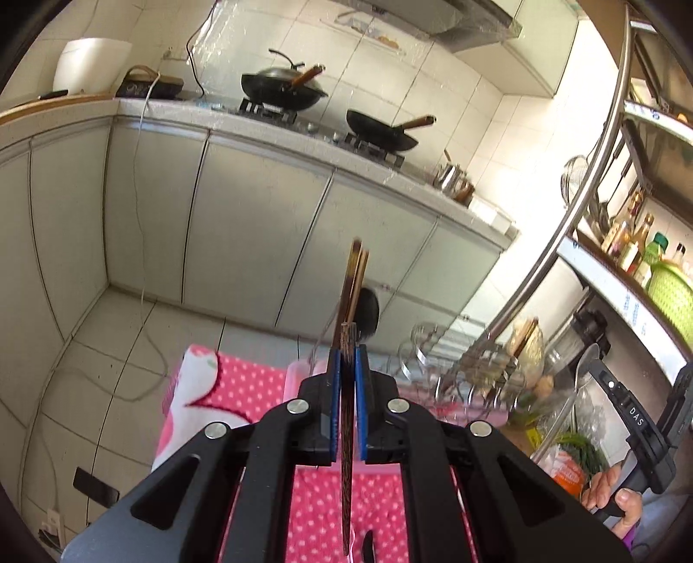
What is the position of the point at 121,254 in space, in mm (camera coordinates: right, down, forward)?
(-849, -117, 730)

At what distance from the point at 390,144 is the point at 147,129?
33.75 inches

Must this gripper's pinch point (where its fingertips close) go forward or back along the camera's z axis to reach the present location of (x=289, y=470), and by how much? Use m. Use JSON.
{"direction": "back", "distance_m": 0.073}

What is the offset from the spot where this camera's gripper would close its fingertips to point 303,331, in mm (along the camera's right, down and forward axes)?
(-185, 159, 967)

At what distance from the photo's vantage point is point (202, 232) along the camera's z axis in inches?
30.10

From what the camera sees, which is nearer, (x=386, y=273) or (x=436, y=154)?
(x=386, y=273)

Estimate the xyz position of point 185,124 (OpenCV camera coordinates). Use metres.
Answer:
(-0.464, -0.461, 0.552)

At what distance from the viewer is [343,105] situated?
1061 mm

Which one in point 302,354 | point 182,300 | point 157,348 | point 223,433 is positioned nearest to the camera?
point 223,433

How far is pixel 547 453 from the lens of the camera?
0.34m

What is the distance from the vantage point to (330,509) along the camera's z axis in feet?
0.82

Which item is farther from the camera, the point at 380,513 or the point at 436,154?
the point at 436,154

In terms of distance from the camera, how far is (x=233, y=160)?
2.150 ft

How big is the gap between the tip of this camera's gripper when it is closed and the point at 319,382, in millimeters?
36

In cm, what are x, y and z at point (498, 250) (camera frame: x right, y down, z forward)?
(63.7, -14.8, 99.1)

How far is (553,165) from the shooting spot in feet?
2.54

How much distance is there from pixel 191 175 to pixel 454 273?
40.08 inches

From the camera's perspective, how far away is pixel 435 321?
3.865 feet

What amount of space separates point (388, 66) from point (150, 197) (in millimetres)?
1177

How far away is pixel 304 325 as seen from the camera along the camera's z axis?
107.8cm

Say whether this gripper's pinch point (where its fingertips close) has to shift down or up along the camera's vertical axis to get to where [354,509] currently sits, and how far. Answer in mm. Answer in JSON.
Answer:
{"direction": "down", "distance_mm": 262}

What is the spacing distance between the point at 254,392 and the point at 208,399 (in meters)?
0.07

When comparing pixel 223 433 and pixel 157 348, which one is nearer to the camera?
pixel 223 433

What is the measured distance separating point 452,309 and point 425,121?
81.4cm

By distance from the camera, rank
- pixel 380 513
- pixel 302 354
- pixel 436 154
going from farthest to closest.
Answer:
pixel 436 154 > pixel 302 354 > pixel 380 513

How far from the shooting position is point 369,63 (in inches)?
37.08

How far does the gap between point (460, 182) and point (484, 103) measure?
2.045 ft
